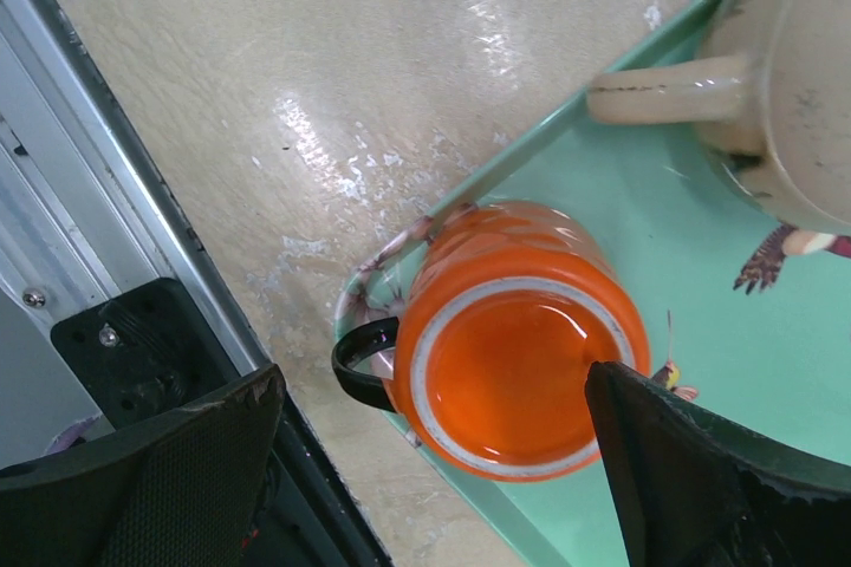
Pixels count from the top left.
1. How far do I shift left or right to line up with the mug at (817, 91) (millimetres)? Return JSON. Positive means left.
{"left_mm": -99}
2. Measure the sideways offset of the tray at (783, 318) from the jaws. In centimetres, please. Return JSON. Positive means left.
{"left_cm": -15.4}
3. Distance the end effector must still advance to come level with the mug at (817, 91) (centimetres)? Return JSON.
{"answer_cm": 4.6}
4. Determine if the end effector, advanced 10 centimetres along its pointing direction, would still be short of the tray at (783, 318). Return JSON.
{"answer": false}
